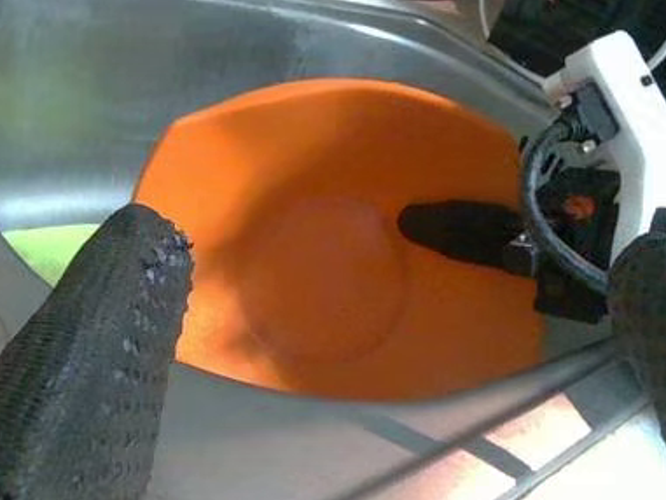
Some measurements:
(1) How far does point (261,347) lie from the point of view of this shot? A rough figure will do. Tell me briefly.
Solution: The depth is 0.32 m.
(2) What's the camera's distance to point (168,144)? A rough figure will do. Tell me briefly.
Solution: That's 0.29 m.
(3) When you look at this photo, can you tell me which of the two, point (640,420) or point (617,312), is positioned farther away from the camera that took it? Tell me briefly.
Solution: Point (640,420) is more distant.
